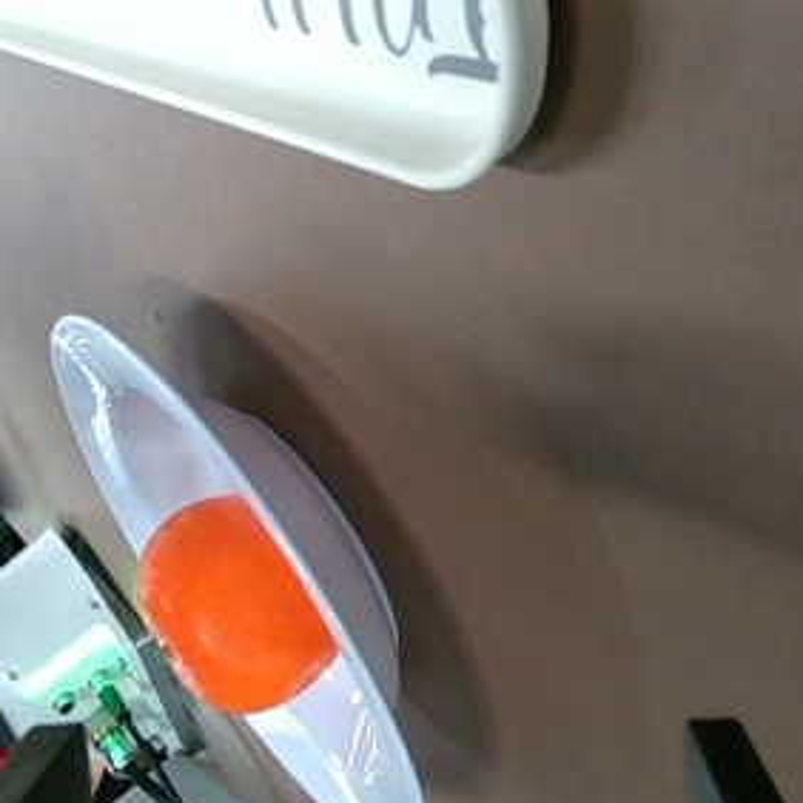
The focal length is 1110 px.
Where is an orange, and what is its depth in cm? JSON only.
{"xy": [243, 630], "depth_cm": 34.5}
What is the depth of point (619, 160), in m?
0.170
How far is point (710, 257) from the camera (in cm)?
16.5
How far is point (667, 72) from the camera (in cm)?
15.3
